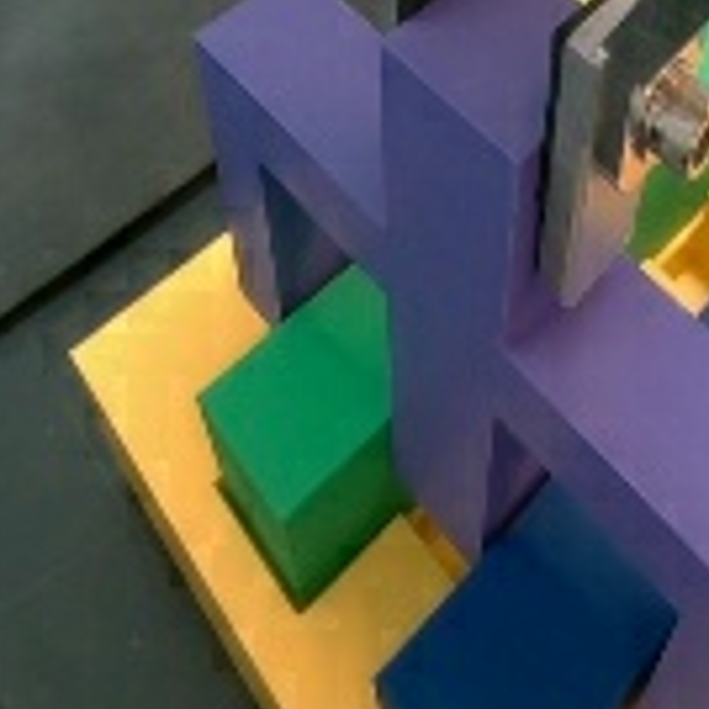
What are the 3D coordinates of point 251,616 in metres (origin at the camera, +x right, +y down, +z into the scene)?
(-0.025, 0.049, 0.210)

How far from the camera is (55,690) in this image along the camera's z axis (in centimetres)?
26.4

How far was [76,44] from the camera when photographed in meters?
0.341

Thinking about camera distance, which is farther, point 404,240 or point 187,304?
point 187,304

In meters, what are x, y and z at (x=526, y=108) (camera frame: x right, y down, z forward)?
(0.026, -0.028, 0.124)

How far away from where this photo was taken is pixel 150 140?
0.353 meters

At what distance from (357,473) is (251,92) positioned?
2.77 inches

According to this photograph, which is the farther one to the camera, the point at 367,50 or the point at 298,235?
the point at 298,235

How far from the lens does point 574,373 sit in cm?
14.1

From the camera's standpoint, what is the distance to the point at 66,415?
31.6cm

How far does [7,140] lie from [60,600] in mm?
138

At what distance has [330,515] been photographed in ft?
0.663

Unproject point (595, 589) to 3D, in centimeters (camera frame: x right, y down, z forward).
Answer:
(5.1, 3.7, 17.1)

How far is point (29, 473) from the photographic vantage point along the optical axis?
12.01 inches

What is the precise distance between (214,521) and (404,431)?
0.200 feet

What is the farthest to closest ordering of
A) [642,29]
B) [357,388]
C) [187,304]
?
1. [187,304]
2. [357,388]
3. [642,29]

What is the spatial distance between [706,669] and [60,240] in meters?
0.280

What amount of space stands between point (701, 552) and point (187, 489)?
0.144 m

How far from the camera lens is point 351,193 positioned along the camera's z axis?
0.542 feet

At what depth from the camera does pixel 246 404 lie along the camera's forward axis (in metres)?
0.206

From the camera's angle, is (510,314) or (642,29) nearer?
(642,29)

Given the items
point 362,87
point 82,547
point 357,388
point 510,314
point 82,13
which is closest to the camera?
point 510,314

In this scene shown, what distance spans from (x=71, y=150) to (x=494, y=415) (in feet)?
0.793
